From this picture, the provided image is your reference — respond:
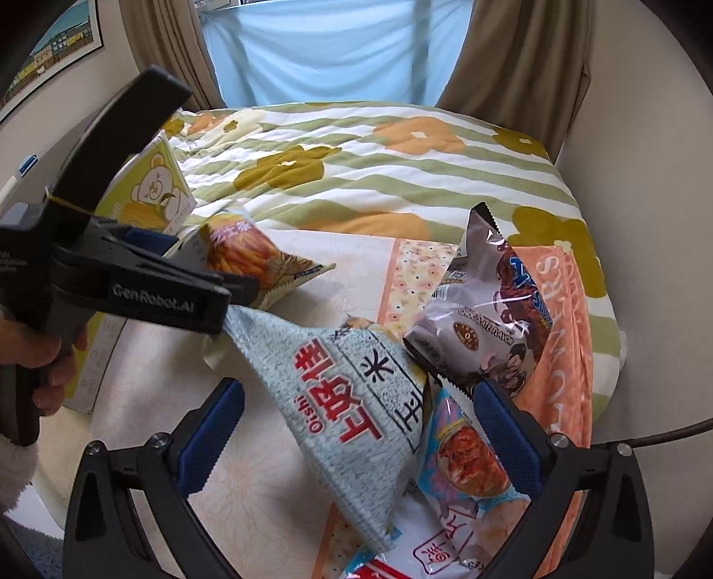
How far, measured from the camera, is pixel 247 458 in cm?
17.1

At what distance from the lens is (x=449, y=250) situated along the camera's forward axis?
0.28 meters

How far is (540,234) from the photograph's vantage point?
0.53 m

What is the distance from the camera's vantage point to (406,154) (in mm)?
715

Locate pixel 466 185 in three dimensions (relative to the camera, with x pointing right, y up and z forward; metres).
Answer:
(0.286, 0.305, 0.630)

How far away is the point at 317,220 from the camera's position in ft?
1.86

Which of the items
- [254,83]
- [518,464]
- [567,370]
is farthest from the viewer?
[254,83]

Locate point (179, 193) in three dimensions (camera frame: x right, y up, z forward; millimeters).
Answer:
(-229, 140, 276)

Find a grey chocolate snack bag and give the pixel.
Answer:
(481, 312)

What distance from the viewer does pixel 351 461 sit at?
0.10m

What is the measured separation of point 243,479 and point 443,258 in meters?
0.27

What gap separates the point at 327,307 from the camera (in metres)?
0.24

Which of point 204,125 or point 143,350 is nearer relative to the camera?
point 143,350

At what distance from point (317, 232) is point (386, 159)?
53.1cm

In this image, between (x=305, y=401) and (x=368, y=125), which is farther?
(x=368, y=125)

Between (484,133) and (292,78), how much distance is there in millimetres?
1055

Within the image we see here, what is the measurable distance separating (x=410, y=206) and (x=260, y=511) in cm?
60.6

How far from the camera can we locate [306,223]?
0.56m
